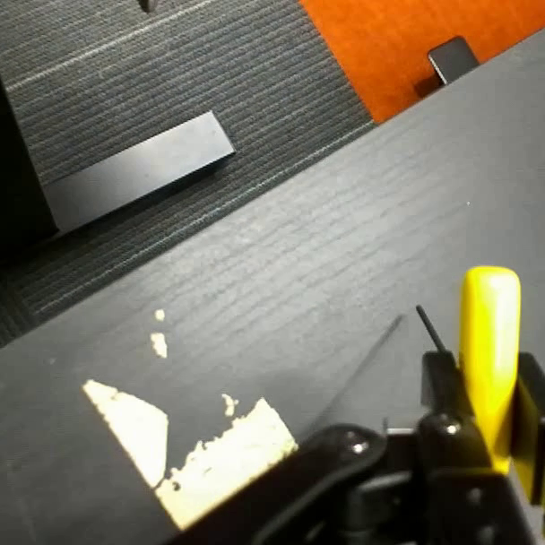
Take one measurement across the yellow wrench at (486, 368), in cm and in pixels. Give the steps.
Real span ≈ 1.3 cm
Endpoints: (459, 367), (517, 370)
Span in pixels = √((517 − 459)² + (370 − 367)²) = 58 px
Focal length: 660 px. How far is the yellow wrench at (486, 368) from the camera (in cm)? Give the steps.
Distance from the camera = focal length × real span / span in pixels = 660 × 1.3 / 58 = 14.8 cm
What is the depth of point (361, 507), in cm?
11.7
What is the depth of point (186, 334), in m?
0.235
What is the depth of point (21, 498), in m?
0.211
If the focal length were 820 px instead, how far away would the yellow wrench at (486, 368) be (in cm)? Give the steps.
Distance from the camera = focal length × real span / span in pixels = 820 × 1.3 / 58 = 18.4 cm
